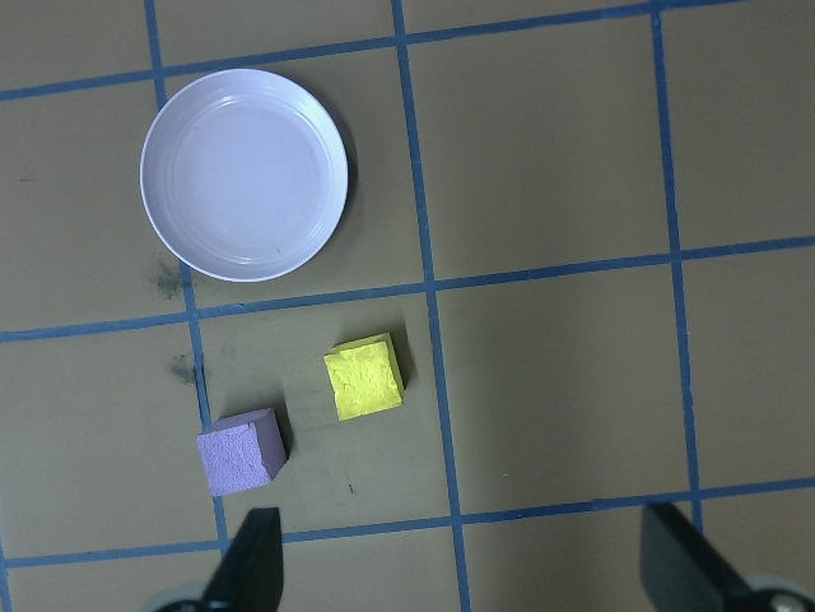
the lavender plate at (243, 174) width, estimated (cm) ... 20
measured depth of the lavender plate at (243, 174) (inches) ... 23
